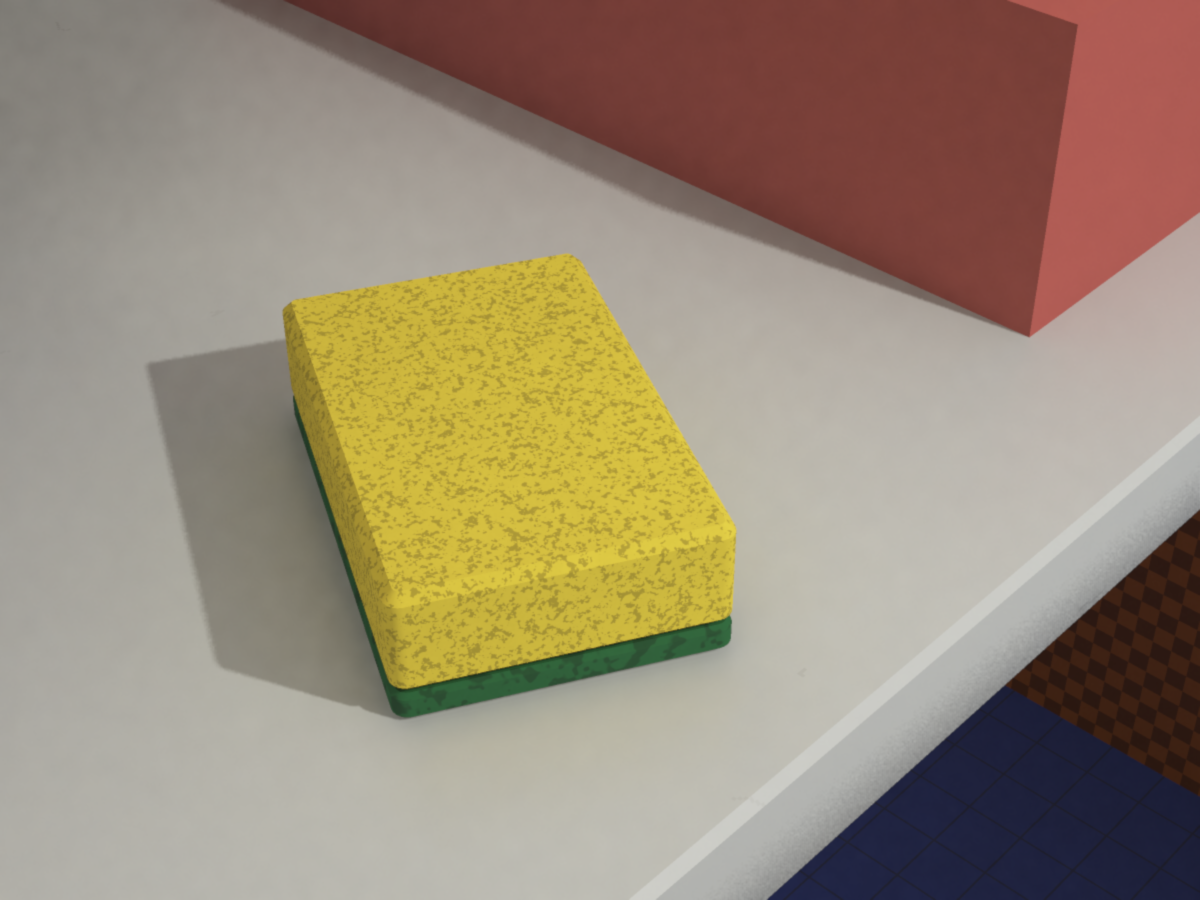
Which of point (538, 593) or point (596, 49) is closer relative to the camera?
point (538, 593)

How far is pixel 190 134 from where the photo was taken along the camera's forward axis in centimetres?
51.3

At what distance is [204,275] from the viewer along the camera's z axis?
459 millimetres

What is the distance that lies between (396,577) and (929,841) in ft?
3.17

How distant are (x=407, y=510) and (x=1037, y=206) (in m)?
0.16

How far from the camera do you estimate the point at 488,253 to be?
0.47 m

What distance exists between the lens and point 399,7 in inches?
21.30

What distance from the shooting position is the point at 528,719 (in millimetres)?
344

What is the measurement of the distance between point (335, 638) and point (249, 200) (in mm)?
163

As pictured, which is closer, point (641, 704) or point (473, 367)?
point (641, 704)

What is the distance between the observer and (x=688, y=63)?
47.3 centimetres

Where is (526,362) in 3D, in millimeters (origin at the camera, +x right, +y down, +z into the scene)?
(-14, -17, 380)

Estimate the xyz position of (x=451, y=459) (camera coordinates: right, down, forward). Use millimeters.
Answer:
(-27, 2, 356)

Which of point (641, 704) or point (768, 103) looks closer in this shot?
point (641, 704)

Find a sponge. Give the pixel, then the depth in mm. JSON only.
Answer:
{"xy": [504, 484], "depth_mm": 350}

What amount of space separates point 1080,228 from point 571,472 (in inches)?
5.76

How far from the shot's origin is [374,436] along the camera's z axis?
36.1 cm

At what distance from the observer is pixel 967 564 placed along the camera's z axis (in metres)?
0.38
